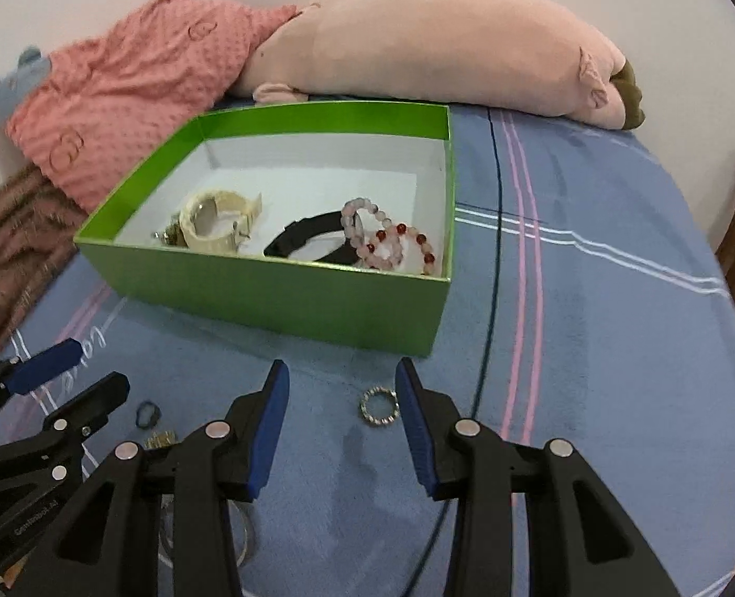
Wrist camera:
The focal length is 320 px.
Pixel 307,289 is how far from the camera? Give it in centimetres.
15.7
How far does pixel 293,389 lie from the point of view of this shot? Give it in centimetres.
18.2
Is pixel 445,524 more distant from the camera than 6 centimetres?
yes
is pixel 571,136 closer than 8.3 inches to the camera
no
